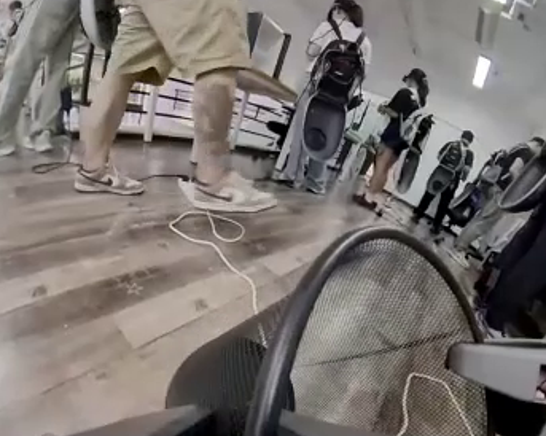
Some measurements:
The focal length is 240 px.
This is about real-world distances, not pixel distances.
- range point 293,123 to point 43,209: 230.4 cm
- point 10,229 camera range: 44.8 cm
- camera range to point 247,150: 330.0 cm
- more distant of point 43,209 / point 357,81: point 357,81
